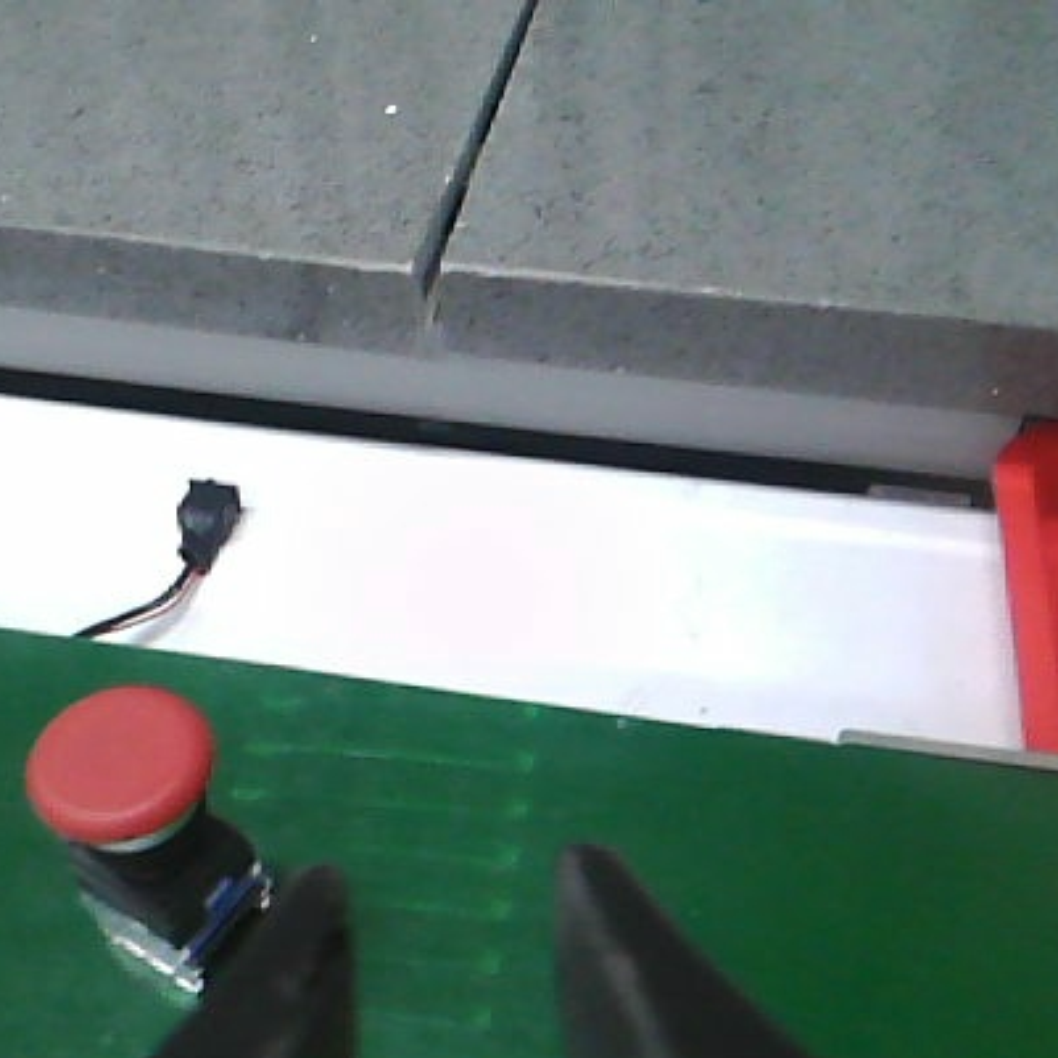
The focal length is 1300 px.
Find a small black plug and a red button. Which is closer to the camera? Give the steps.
Small black plug: at (212, 513), depth ≈ 49.6 cm
Red button: at (122, 763), depth ≈ 26.0 cm
Compare the depths: 26.0 < 49.6
Answer: red button
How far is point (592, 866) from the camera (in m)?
0.107
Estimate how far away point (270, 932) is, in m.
0.097
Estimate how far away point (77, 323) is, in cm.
53.4
